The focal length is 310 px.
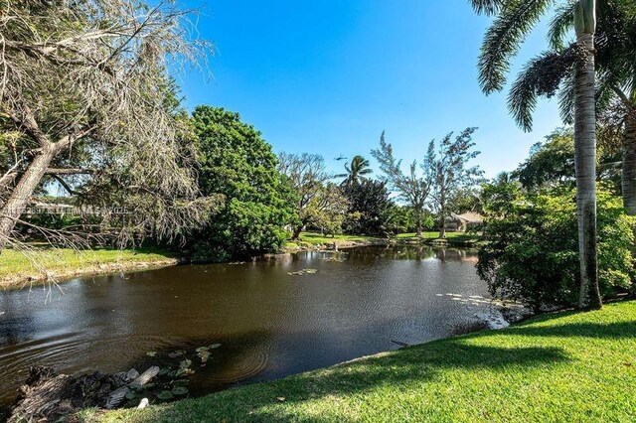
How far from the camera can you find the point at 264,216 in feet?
71.7

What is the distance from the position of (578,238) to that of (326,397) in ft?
24.2

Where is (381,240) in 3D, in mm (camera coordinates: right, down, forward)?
(7917, 3678, 39094)

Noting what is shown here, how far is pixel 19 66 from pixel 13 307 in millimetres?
11283

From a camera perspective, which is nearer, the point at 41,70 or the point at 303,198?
the point at 41,70

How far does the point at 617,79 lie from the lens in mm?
9469

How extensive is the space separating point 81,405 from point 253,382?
8.86 feet

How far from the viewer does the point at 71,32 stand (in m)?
3.42

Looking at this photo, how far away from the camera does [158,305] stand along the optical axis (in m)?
11.1

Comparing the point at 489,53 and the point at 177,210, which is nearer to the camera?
the point at 177,210

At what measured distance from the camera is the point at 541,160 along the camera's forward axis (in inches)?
1208

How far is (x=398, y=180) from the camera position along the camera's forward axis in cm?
4288

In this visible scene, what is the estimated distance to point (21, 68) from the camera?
3189mm

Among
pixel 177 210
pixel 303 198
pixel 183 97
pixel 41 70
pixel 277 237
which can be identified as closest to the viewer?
pixel 41 70

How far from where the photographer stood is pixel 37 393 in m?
4.87

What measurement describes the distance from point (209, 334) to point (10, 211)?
6.14 m

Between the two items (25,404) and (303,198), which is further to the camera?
(303,198)

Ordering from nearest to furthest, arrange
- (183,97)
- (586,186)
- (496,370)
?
(496,370)
(586,186)
(183,97)

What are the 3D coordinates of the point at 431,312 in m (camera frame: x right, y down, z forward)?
(3.83, 3.39, 10.48)

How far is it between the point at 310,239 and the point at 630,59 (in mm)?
28769

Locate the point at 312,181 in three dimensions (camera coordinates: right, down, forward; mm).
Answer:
(-625, -3465, 35625)

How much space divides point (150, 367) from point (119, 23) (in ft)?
20.1

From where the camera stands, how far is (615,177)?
81.3 ft
